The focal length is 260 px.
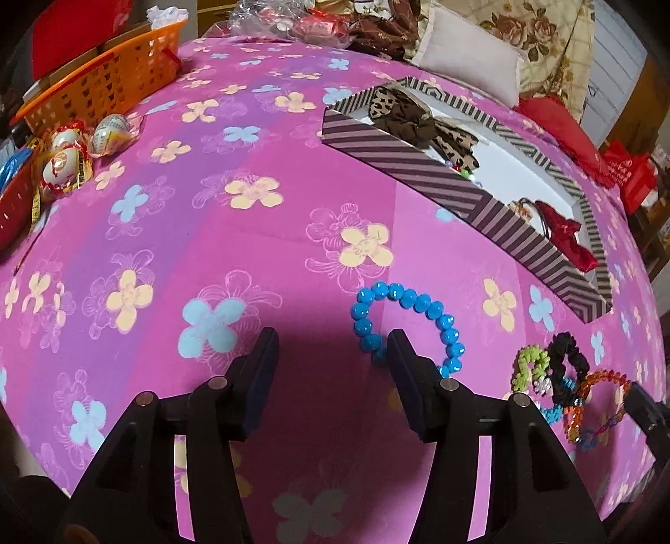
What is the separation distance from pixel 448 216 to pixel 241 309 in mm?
168

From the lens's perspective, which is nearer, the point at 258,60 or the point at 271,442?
the point at 271,442

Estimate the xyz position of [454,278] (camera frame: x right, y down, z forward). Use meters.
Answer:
(0.084, 0.003, 0.162)

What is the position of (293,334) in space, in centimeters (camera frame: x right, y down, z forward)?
(-2.0, 3.2, 13.1)

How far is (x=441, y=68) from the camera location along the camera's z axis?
0.574 metres

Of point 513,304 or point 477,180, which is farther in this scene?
point 477,180

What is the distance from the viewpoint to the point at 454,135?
8.37 inches

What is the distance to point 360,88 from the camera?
0.309 metres

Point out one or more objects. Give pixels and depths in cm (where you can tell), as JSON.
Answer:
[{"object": "green bead bracelet", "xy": [529, 363]}, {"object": "striped box", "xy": [418, 171], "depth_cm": 18.2}, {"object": "blue bead bracelet", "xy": [436, 312]}, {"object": "black scrunchie", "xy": [565, 355]}, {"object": "orange basket", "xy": [104, 91]}, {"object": "orange bead bracelet", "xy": [594, 379]}]

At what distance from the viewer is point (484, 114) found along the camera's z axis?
26.8cm

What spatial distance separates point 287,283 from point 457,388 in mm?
104

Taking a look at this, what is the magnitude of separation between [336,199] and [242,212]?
0.067 metres

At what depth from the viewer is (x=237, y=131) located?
21.5cm

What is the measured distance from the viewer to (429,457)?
0.105 meters

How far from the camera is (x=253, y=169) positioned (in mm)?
189

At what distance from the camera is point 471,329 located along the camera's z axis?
0.145 metres

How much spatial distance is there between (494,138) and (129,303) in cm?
45.3

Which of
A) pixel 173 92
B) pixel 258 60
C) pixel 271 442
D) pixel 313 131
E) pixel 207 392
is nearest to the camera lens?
pixel 207 392
